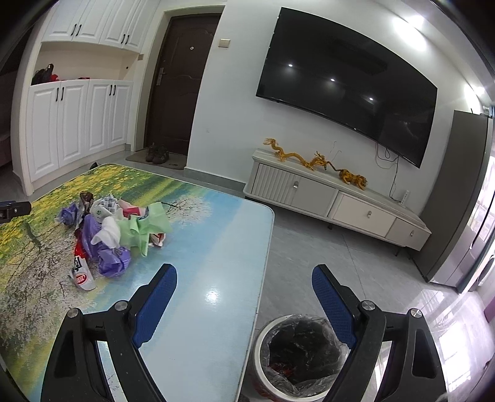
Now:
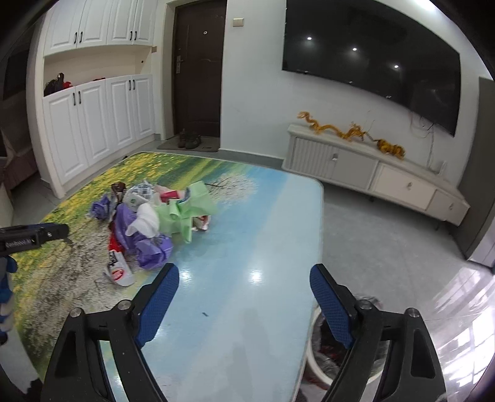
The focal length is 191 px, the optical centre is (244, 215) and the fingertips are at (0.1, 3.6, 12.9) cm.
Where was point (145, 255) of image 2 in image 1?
[106, 264]
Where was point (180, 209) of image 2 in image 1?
[139, 226]
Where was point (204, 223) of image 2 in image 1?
[160, 240]
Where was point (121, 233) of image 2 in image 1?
[86, 241]
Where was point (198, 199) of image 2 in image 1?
[155, 218]
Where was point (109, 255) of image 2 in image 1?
[74, 261]
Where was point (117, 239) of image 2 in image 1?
[82, 246]
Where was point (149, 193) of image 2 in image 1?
[114, 207]
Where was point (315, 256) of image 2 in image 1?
[259, 279]
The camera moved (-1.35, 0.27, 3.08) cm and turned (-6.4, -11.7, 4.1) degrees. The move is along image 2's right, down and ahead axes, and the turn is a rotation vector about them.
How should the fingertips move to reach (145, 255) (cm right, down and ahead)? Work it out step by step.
Match in image 1: (106, 264)
Lens distortion: too large to triangulate
Depth ≈ 20.1 cm
Right of the camera ≈ -11.7 cm
Down from the camera ≈ 4.8 cm
From the fingertips = (right, down, depth) − fingertips = (-11.7, 4.8, 20.1) − (0.1, 3.6, 12.9) = (-11.8, 1.2, 7.2) cm
Between the fingers? no
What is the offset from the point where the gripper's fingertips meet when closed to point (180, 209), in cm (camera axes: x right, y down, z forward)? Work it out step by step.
Match in image 1: (139, 226)
Lens distortion: too large to triangulate
Depth ≈ 24.1 cm
Right of the camera ≈ -8.4 cm
Down from the camera ≈ -0.8 cm
From the fingertips = (right, down, depth) − fingertips = (-8.4, -0.8, 24.1) − (0.1, 3.6, 12.9) = (-8.5, -4.4, 11.2) cm
Between the fingers? no
